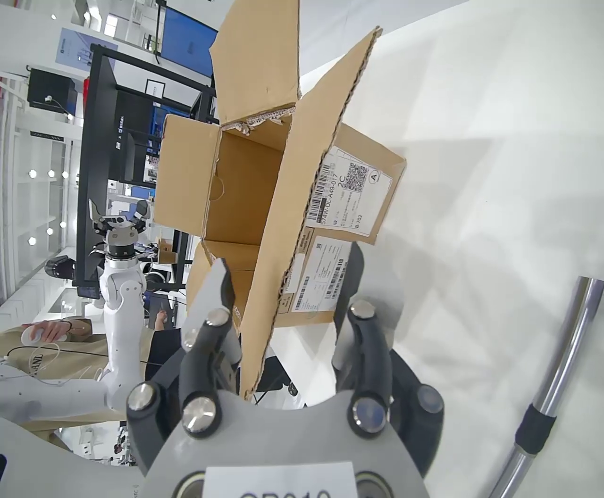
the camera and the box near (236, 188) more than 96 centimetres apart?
no
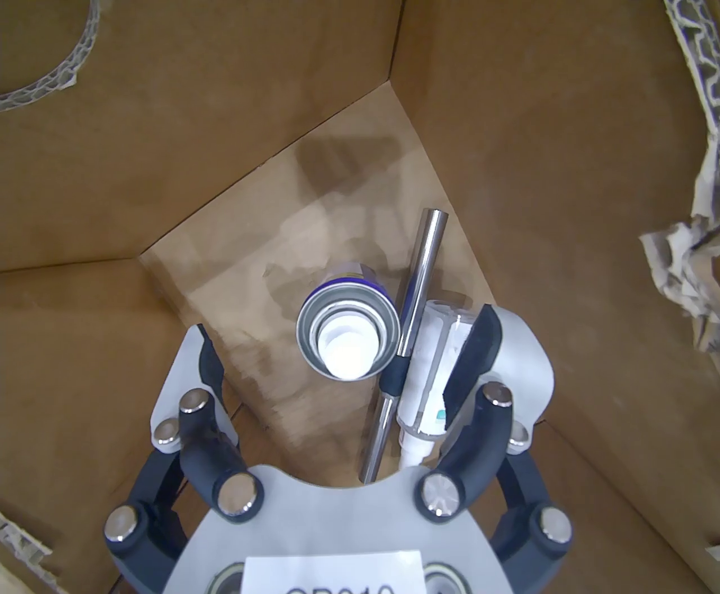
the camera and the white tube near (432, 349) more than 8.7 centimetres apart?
yes
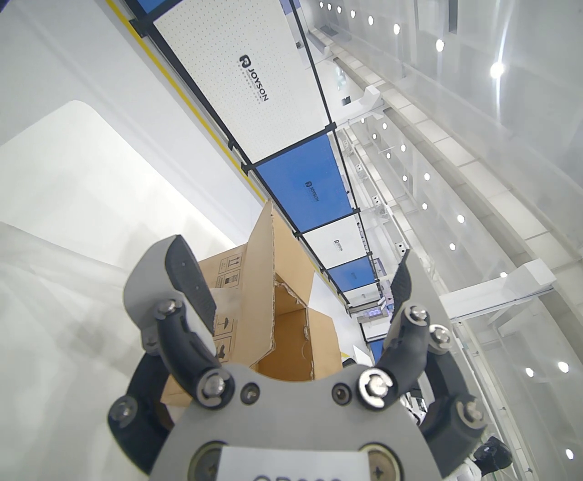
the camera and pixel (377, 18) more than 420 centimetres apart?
yes
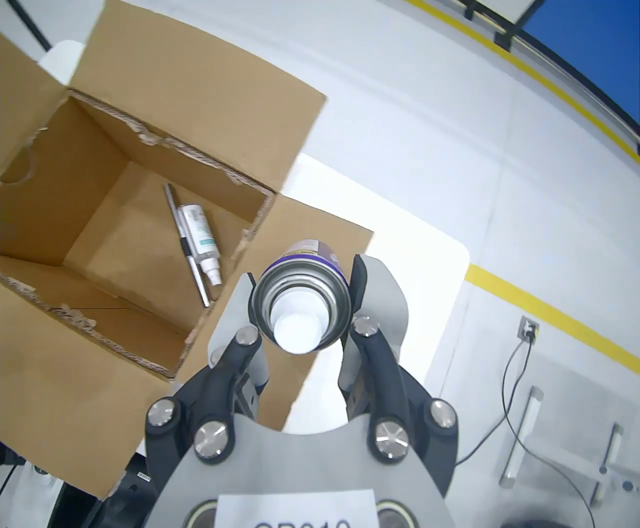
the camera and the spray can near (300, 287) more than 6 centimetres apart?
yes
